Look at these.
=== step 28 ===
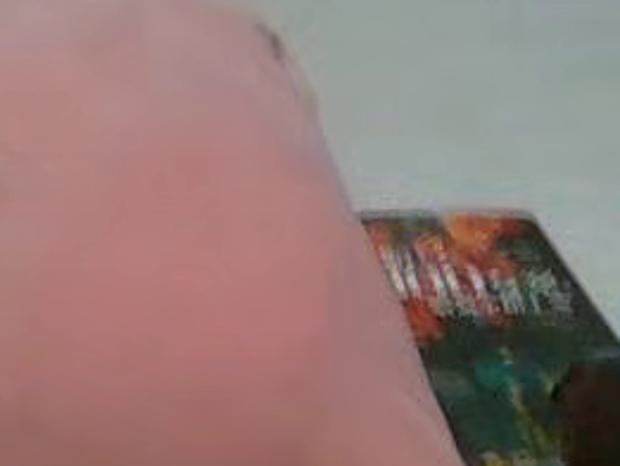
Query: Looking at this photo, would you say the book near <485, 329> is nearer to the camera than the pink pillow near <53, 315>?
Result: no
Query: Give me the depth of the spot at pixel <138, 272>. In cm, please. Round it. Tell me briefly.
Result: Its depth is about 24 cm.
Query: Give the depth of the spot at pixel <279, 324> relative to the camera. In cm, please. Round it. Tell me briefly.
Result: Approximately 25 cm.
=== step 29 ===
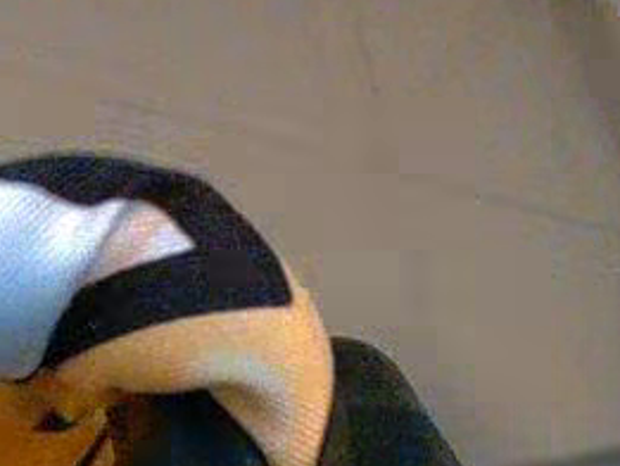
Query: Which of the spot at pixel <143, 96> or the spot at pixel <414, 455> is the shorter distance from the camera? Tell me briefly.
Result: The spot at pixel <414, 455> sits closer.
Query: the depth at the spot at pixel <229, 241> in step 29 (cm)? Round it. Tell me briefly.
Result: Roughly 8 cm from the viewpoint.
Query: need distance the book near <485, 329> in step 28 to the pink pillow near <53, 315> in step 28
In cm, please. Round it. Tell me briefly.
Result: The distance is about 25 cm.
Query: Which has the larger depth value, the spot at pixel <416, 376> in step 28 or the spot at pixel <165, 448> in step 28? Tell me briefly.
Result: That's the spot at pixel <416, 376> in step 28.
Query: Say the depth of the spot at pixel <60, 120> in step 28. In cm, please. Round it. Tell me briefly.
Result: 28 cm, roughly.
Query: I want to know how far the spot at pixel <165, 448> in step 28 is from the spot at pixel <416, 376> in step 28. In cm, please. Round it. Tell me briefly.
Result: The distance is about 9 cm.
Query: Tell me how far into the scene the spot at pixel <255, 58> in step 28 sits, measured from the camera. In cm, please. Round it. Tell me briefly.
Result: 37 cm or so.
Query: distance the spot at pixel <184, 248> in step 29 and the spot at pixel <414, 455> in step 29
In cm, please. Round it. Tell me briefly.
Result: My estimate is 2 cm.
